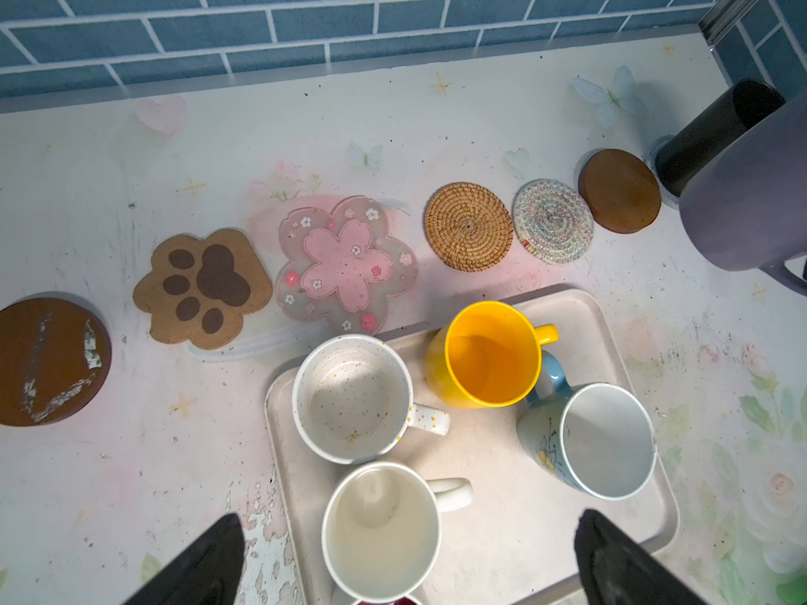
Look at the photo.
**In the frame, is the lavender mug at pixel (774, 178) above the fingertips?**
Yes

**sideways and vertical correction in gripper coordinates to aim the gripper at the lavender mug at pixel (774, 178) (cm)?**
Right by 21.5 cm, up by 6.8 cm

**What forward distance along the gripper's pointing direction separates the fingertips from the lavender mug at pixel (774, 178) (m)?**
0.152 m

